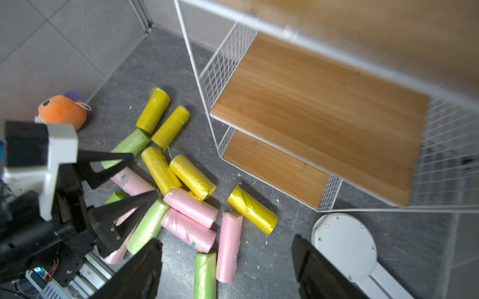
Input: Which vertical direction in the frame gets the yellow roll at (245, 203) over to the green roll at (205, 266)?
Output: Down
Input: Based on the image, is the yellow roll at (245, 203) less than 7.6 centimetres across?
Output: Yes
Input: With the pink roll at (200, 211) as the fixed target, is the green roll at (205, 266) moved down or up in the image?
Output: Up
